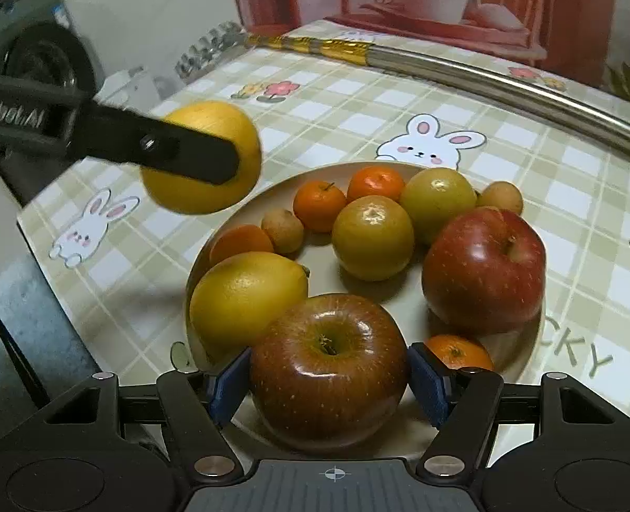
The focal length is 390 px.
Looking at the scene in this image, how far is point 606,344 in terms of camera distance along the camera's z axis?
0.18 meters

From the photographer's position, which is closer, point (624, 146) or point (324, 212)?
point (324, 212)

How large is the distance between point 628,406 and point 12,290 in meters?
0.50

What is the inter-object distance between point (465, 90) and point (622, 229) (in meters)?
0.23

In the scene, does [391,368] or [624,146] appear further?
[624,146]

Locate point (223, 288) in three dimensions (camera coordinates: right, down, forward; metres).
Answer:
(-0.043, 0.015, 0.180)

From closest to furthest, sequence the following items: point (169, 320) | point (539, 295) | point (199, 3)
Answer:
1. point (539, 295)
2. point (169, 320)
3. point (199, 3)

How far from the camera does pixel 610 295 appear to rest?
197mm

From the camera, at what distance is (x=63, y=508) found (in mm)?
41

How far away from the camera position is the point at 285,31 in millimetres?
833

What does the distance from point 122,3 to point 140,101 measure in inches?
19.15

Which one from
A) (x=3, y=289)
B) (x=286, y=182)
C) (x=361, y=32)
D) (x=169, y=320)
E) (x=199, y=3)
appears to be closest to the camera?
(x=169, y=320)

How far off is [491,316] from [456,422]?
0.11 m

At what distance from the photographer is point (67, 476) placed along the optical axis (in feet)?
0.16

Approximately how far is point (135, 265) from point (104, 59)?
1.45m

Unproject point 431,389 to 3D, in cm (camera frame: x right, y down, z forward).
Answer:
(3.2, 3.7, 10.0)

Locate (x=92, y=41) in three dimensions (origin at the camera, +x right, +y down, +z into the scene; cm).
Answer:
(-88.4, -84.1, 119.5)

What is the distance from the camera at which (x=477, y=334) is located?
0.17m

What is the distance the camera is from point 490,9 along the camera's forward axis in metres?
0.54

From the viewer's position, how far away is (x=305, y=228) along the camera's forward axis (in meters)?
0.26

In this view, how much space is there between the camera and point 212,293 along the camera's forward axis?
0.596 ft

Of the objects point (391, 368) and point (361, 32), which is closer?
point (391, 368)

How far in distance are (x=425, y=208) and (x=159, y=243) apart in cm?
20.1
